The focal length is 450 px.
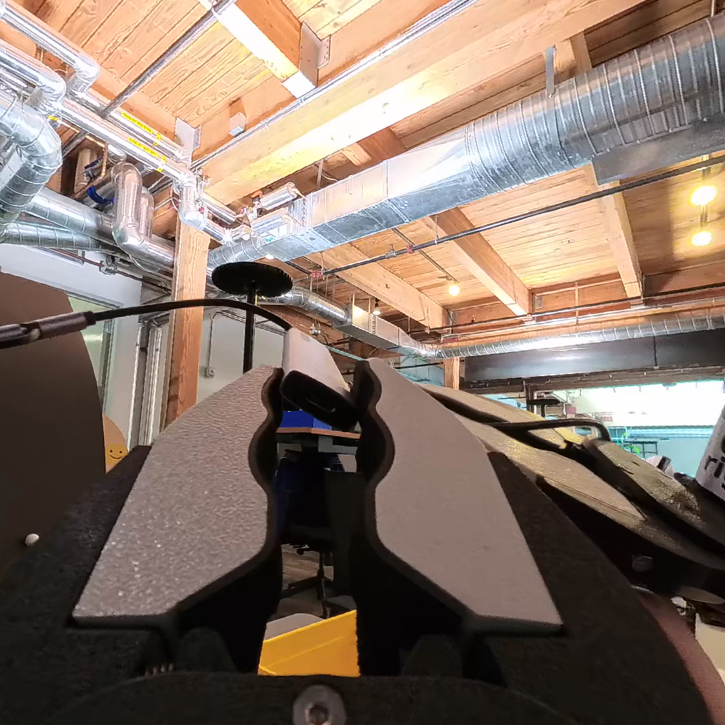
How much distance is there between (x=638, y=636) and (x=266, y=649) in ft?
1.633

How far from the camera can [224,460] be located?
8.6 centimetres

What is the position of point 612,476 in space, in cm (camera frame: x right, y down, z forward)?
(9.4, 4.5, 17.9)

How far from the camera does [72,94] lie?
2.593 metres

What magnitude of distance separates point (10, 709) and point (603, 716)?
69mm

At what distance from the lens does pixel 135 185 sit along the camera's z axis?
323.4 centimetres

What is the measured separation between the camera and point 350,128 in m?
2.698

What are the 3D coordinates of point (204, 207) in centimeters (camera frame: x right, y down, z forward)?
(-112.8, -105.9, 316.6)

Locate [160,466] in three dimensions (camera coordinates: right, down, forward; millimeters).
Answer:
(-40, 21, 83)

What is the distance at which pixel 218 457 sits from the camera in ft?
0.286

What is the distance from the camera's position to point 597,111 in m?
2.268

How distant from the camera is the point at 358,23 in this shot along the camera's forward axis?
267.6 centimetres

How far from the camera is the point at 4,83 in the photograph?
2.446 meters

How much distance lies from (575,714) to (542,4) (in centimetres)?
259.8

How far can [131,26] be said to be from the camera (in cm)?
268.9
